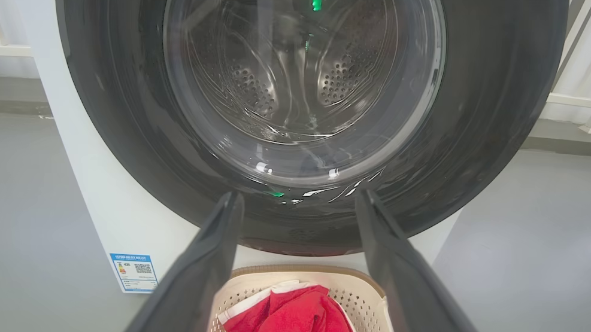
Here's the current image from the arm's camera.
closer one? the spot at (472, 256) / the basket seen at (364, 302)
the basket seen at (364, 302)
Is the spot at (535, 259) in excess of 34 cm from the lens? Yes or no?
yes
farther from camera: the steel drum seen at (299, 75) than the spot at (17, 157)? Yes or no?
no
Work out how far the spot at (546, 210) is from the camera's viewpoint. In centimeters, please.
96.3 cm
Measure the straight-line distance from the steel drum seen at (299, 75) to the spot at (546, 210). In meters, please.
1.080 m
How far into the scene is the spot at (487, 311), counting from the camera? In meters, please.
0.623 m
